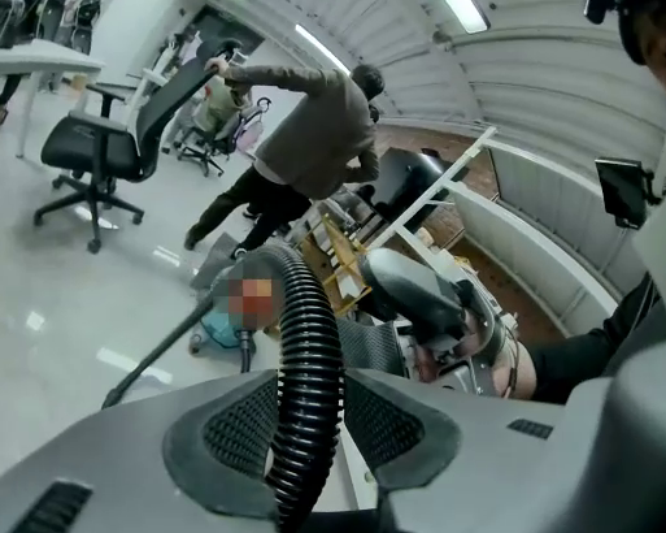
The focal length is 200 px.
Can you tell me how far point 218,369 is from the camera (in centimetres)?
78.0

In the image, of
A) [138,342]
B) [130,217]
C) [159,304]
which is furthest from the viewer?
[130,217]

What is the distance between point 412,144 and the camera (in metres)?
2.681

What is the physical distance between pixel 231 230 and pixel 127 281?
3.633 ft

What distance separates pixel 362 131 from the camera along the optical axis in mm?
921

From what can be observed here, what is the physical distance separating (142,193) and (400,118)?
12.629ft

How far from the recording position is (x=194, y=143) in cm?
206.8

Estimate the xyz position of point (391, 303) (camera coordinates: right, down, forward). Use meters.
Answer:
(0.037, 0.023, 0.120)

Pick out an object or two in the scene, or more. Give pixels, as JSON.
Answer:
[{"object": "hose", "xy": [305, 373]}]

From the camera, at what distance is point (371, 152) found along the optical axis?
3.429ft

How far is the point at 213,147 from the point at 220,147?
9.8 cm

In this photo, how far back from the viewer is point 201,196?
5.516 feet

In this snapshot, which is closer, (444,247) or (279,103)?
(444,247)

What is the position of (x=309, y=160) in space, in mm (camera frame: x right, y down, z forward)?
(-109, -536, 926)

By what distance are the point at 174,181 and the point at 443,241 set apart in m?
2.626

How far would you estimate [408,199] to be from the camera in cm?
166.8

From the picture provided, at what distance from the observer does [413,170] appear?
175.6 cm

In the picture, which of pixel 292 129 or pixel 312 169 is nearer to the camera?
pixel 292 129
